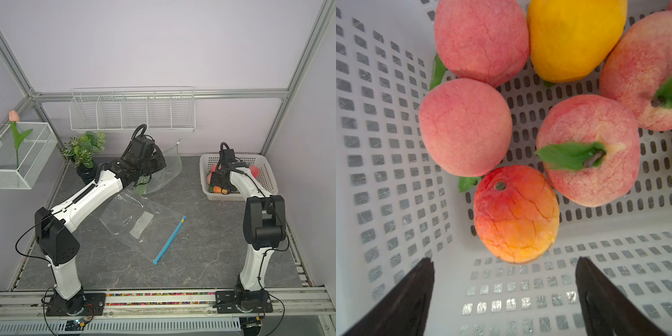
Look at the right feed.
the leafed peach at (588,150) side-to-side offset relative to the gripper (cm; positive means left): -5.2
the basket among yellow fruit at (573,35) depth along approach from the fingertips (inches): 3.1
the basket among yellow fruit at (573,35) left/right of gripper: right
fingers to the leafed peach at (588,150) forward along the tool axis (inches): 1.8
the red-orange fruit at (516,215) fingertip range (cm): 3.1
